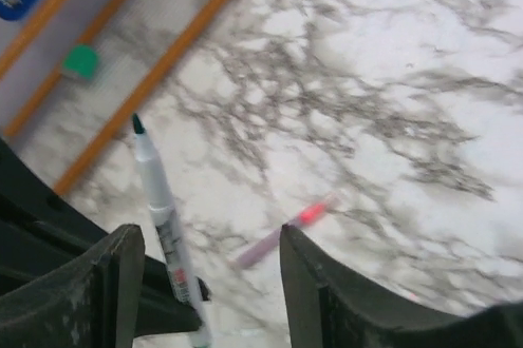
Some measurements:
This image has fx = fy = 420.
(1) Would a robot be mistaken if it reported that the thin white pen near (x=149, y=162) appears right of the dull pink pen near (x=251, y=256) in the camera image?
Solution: yes
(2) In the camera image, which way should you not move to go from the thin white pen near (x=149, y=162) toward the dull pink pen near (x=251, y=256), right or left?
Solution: left
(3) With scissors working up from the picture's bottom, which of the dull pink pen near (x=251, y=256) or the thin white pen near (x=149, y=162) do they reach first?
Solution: the dull pink pen
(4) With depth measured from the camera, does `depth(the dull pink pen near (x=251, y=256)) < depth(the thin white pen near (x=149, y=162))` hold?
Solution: no
